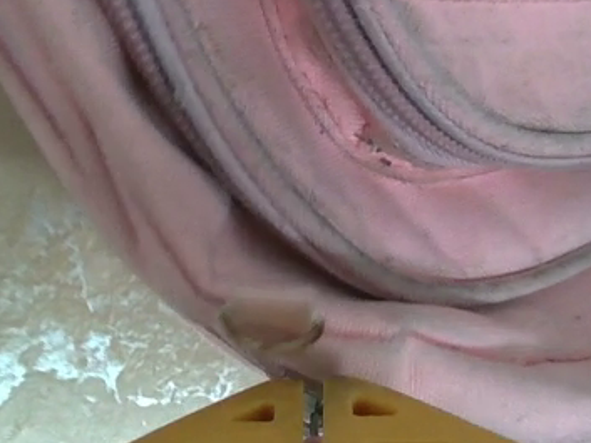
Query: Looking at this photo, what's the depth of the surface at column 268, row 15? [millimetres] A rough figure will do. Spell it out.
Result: ninety-eight millimetres
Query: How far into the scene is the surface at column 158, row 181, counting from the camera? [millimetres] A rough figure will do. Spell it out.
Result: one hundred millimetres
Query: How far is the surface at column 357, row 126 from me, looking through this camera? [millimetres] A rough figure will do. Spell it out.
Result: one hundred nine millimetres
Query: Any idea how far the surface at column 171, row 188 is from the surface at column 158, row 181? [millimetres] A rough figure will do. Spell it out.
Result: two millimetres
